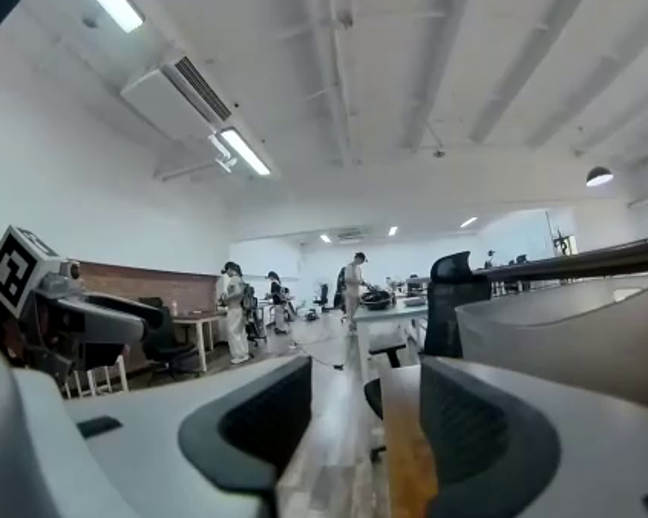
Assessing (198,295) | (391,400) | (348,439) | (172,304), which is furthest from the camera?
(198,295)

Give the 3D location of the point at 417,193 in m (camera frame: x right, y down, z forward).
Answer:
(1.747, -1.236, 3.989)

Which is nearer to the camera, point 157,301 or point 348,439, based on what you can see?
point 348,439

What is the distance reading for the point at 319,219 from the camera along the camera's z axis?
14.010ft

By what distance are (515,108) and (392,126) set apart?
2.19 metres

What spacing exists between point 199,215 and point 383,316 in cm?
353.1

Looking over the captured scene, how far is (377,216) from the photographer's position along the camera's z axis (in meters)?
4.11

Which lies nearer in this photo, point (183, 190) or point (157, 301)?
point (157, 301)

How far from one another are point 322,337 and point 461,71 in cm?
503.2

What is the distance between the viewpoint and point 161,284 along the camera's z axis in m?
3.06

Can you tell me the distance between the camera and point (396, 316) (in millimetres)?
1857

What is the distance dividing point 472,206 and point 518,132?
1850 millimetres

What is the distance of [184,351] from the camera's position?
2.50 meters

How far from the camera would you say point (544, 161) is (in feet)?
10.91

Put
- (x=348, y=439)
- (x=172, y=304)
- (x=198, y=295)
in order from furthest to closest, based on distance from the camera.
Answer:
(x=198, y=295), (x=172, y=304), (x=348, y=439)

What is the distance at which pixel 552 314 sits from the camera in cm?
34.5

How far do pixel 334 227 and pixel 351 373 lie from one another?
2546mm

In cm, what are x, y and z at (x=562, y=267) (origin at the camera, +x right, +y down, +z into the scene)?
(86.3, 4.6, 57.3)

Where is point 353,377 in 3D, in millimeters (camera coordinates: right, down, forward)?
(292, 1327, 2409)

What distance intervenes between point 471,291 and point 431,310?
347mm

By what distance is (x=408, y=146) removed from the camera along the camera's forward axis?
388.7 cm

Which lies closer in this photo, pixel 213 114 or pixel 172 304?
pixel 213 114

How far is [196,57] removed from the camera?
1752 mm
